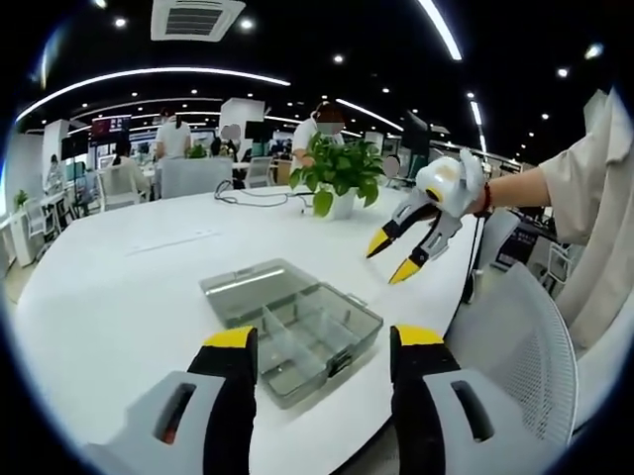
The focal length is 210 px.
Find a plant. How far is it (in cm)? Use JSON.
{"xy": [347, 167], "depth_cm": 66.5}
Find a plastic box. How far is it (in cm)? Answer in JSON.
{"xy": [315, 329], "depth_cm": 26.7}
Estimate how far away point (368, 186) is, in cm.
69.7
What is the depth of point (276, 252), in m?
0.483
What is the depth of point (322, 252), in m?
0.508
